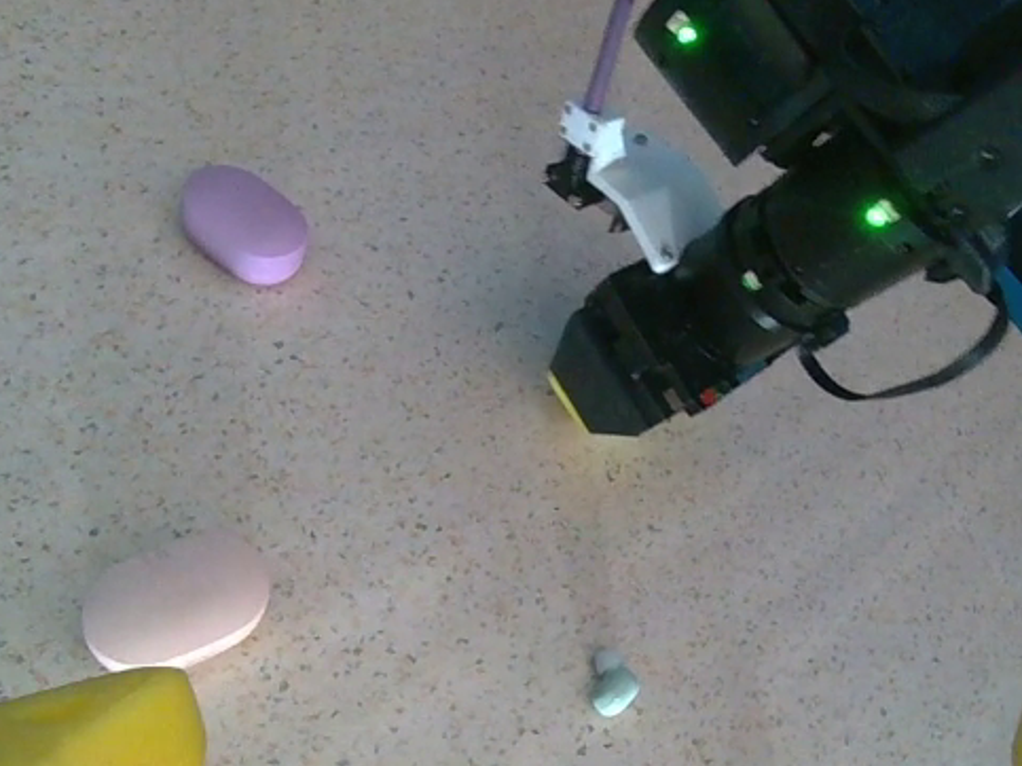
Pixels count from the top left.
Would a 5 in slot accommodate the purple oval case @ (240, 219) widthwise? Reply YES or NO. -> YES
